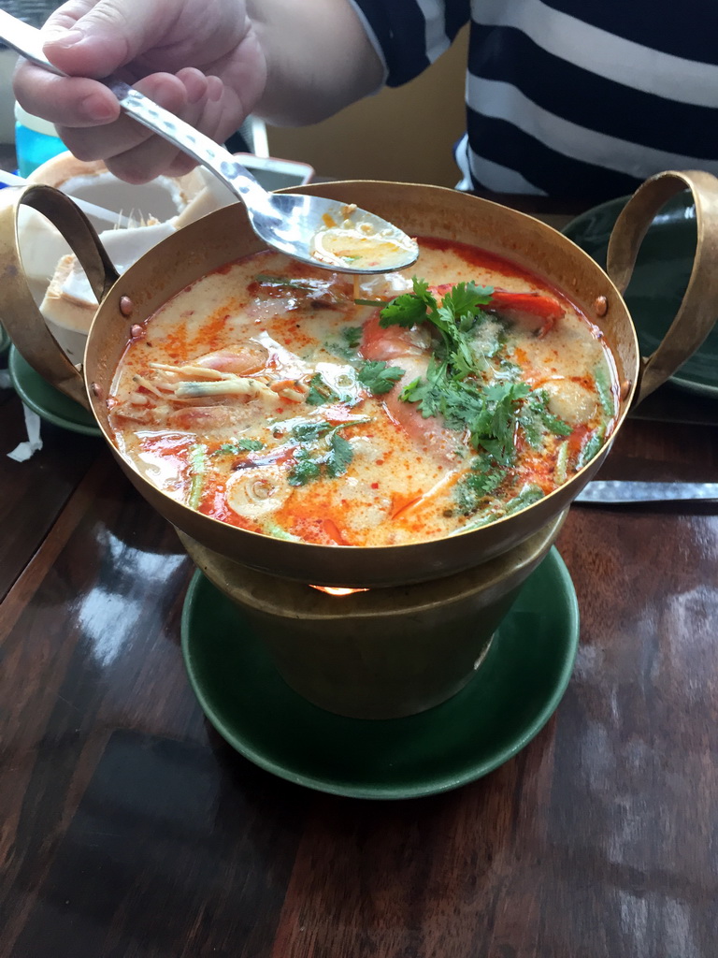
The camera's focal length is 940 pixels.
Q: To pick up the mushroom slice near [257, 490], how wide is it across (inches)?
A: 0.9
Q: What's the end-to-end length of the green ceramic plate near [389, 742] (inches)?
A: 6.2
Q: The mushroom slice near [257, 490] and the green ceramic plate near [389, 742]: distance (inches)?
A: 5.5
